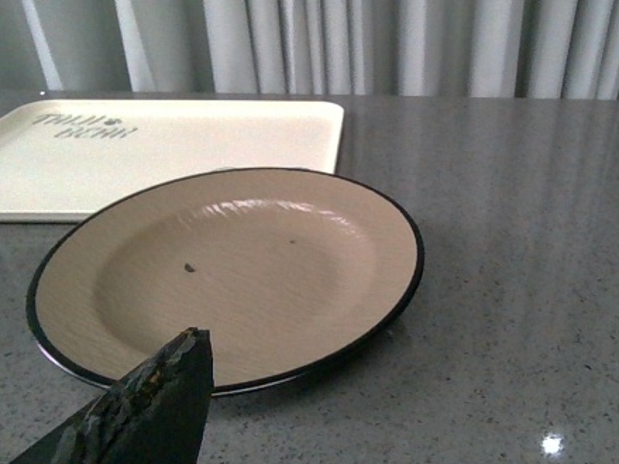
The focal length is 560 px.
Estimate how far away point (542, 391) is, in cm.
30.4
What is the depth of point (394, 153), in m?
0.578
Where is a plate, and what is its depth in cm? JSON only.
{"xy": [289, 263], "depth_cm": 37.1}
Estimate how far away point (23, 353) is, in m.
0.325
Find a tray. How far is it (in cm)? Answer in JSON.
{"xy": [58, 160], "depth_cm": 55.0}
